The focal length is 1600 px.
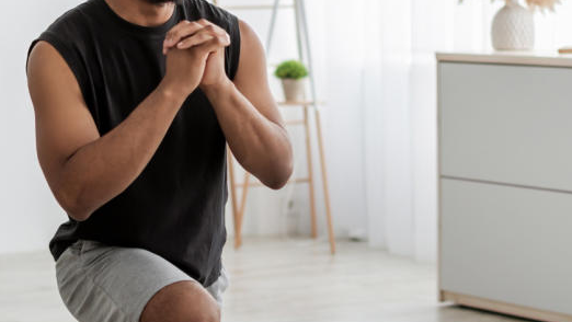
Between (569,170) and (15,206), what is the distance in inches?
110

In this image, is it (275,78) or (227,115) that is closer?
(227,115)

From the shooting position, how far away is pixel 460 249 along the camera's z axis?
17.7ft

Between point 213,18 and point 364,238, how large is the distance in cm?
411

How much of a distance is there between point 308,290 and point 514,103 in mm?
1165

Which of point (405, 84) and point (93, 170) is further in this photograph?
point (405, 84)

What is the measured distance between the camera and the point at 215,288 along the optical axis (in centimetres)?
312

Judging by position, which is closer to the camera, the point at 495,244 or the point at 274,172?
the point at 274,172

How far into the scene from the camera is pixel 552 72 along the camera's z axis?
5007 millimetres

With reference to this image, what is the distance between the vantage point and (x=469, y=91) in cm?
532

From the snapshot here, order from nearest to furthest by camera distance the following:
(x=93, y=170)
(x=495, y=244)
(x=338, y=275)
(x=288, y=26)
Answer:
1. (x=93, y=170)
2. (x=495, y=244)
3. (x=338, y=275)
4. (x=288, y=26)

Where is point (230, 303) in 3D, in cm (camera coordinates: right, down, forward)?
(-19, 50, 558)

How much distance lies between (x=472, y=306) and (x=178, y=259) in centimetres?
253

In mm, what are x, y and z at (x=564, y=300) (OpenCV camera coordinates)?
(870, 437, 5024)

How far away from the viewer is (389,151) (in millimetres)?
6826

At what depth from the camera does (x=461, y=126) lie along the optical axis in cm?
536

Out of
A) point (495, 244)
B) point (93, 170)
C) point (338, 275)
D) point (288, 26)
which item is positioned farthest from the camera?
point (288, 26)

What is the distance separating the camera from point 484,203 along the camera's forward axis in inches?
208

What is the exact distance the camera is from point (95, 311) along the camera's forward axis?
9.73ft

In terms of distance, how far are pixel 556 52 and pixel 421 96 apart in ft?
4.21

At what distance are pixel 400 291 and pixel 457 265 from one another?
45cm

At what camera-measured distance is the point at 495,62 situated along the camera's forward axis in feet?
17.1

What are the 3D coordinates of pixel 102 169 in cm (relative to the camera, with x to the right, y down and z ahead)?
(-32, 1, 282)
